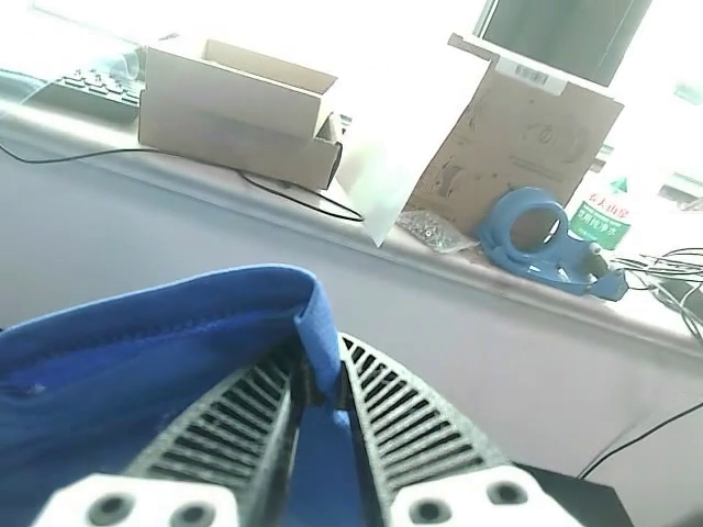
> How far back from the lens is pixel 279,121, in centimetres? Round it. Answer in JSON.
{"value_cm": 57}
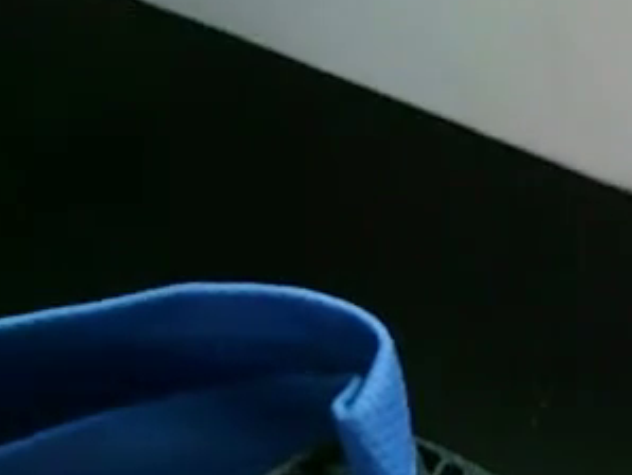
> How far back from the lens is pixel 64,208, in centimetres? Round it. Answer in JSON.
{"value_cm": 36}
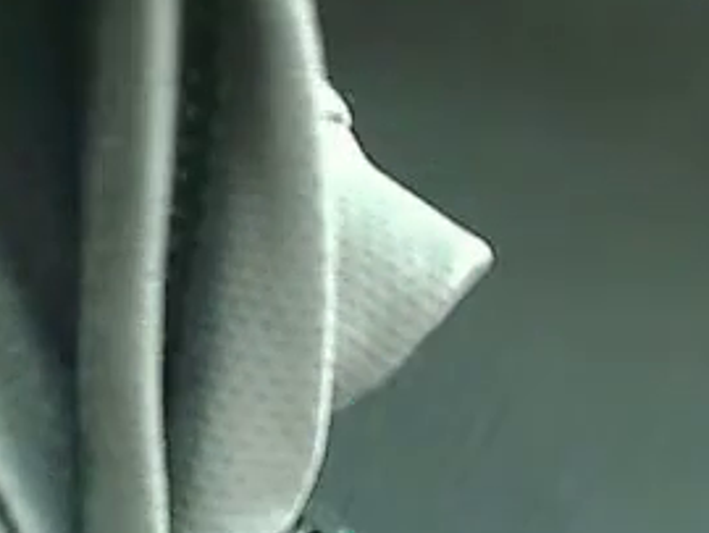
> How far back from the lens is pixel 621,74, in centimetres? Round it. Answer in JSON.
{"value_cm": 43}
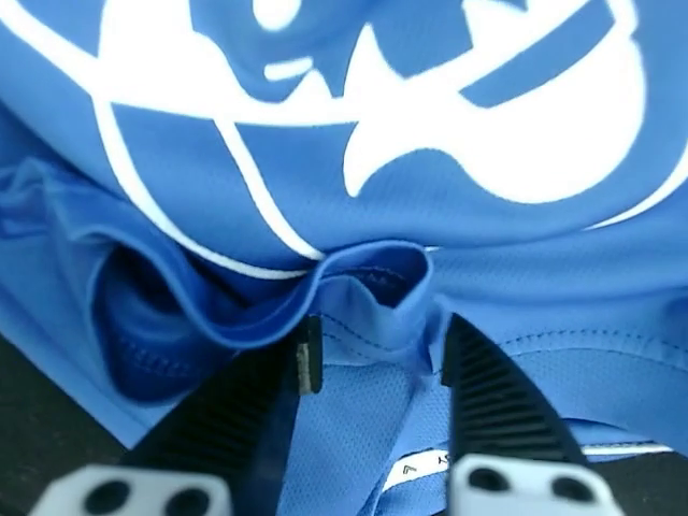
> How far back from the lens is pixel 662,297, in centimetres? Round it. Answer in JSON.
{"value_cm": 13}
